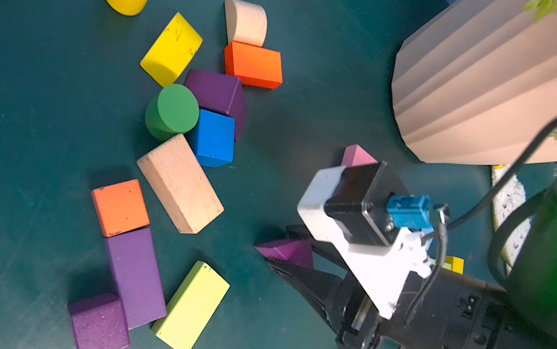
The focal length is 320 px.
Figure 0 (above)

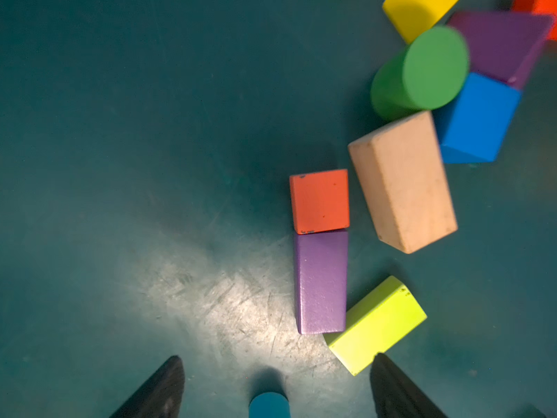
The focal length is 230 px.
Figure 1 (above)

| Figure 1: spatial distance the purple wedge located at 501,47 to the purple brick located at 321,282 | 138 mm |
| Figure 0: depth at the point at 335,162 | 348 mm |
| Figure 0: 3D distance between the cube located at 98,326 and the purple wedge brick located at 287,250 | 153 mm |
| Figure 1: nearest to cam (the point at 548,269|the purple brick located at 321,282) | the purple brick located at 321,282 |
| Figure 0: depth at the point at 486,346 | 180 mm |
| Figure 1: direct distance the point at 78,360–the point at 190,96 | 172 mm |
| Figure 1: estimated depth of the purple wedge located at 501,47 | 117 mm |
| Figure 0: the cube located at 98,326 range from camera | 165 mm |
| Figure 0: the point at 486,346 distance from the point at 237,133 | 207 mm |
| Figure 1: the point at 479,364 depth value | 172 mm |
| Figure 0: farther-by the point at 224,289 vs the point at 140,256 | 37 mm |
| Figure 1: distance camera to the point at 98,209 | 133 mm |
